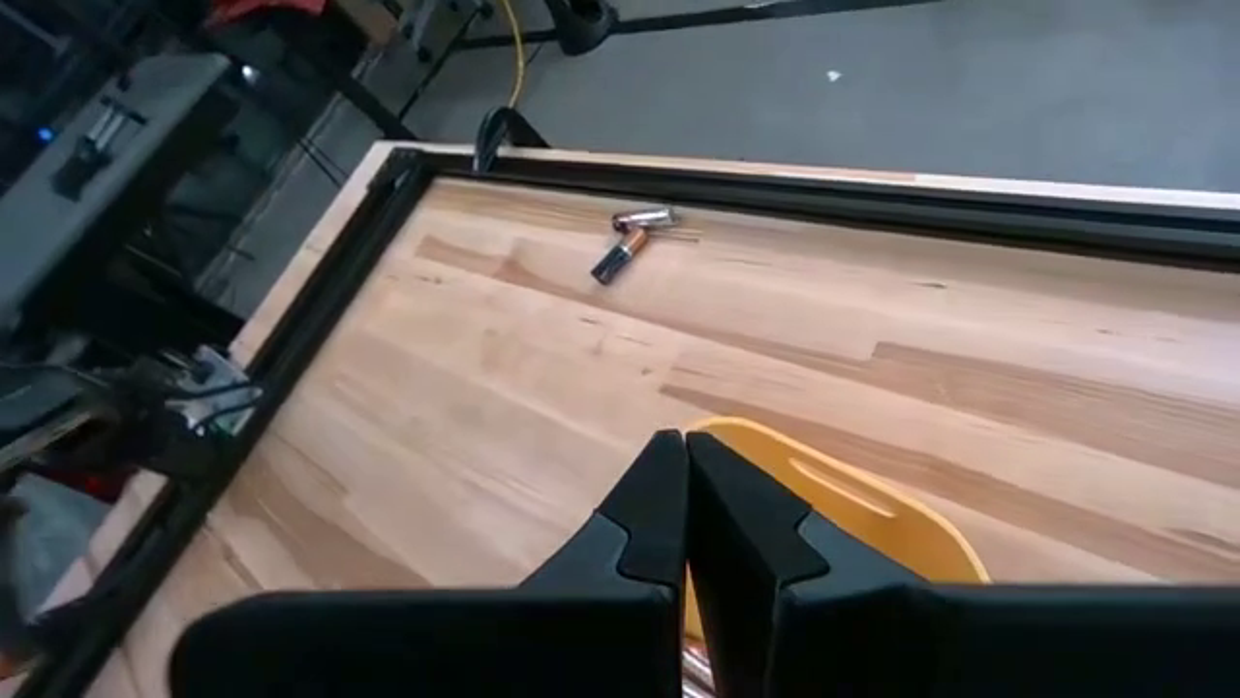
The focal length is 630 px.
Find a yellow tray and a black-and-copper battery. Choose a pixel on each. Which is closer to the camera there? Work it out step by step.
Yellow tray: at (867, 507), depth ≈ 25.4 cm
Black-and-copper battery: at (622, 253), depth ≈ 47.3 cm
Depths: 25.4 < 47.3
Closer: yellow tray
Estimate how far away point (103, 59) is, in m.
1.139
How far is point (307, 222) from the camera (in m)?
2.900
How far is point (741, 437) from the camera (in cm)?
27.8
